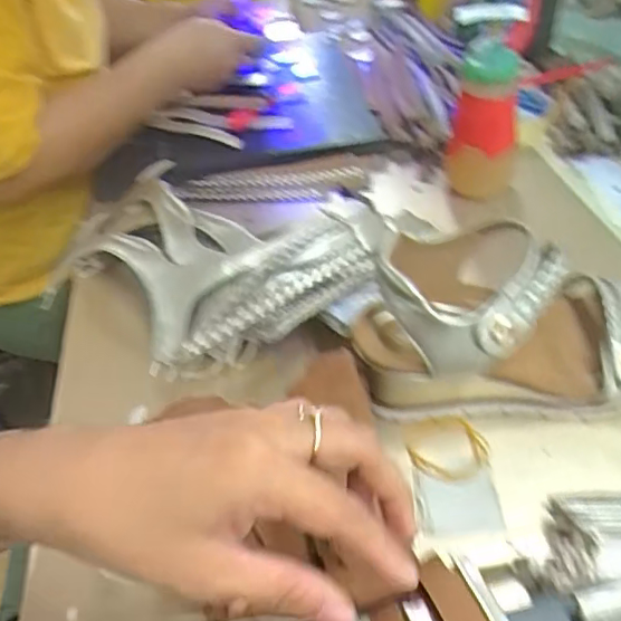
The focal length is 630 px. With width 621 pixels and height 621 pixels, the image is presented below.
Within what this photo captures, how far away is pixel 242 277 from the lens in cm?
46.6

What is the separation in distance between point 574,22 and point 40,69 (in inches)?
24.72

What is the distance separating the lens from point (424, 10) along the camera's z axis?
0.920 metres

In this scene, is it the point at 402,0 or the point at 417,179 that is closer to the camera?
the point at 417,179

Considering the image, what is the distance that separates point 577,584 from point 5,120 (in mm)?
558

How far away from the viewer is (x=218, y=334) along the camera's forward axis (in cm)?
43.8

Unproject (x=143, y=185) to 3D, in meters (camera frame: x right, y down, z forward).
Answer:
(-0.156, -0.117, 0.588)

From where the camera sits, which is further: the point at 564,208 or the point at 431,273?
the point at 564,208

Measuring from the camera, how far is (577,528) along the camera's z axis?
333 millimetres

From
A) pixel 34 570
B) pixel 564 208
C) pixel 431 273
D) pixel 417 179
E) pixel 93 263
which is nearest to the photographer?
pixel 34 570

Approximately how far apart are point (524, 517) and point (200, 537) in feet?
0.754

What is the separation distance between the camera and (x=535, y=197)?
0.790m

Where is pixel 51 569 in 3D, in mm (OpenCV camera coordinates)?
(-146, 146, 355)

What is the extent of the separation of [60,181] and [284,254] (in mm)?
321

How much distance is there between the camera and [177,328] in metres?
0.472

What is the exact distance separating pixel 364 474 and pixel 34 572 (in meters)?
0.222

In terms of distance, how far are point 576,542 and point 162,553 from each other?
22.2 centimetres

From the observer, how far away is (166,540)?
0.216m

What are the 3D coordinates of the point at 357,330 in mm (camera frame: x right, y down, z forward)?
(30, 13, 403)

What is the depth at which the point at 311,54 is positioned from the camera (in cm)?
83.5

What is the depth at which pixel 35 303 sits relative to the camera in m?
0.732

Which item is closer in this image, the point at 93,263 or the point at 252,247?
the point at 252,247

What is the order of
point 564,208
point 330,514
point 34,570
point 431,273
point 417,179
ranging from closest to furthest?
1. point 330,514
2. point 34,570
3. point 431,273
4. point 417,179
5. point 564,208
